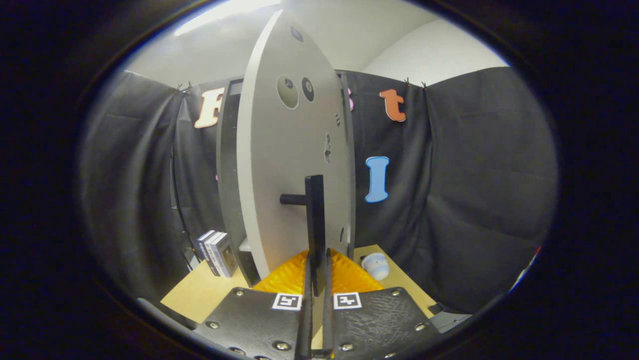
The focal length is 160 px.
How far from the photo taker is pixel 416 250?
1.110m

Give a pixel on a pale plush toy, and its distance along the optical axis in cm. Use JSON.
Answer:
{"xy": [375, 265], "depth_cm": 68.0}

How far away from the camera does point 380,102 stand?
873 mm

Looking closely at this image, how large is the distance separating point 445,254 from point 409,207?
0.505 meters

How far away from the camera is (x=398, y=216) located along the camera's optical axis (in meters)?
1.031

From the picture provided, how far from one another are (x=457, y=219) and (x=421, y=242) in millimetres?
418

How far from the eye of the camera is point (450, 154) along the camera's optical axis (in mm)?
826

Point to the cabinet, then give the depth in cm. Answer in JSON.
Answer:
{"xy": [228, 170], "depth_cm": 43.7}

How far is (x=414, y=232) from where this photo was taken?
109.6cm

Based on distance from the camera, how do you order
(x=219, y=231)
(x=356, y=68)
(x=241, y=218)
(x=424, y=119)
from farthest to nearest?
(x=356, y=68) → (x=424, y=119) → (x=219, y=231) → (x=241, y=218)

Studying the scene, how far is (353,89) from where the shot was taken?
83.9 cm

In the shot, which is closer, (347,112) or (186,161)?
(347,112)

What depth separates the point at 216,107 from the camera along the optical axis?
0.708 meters

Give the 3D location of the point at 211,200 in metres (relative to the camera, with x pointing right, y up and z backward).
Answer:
(-0.656, -0.092, -0.796)

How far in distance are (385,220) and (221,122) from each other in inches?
42.31

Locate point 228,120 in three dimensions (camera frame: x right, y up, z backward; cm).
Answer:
(-29.6, 23.4, -40.8)

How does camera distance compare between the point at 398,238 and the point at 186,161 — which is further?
the point at 398,238

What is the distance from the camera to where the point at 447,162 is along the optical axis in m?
0.856

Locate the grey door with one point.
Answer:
[289,164]

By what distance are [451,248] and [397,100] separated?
1208 millimetres
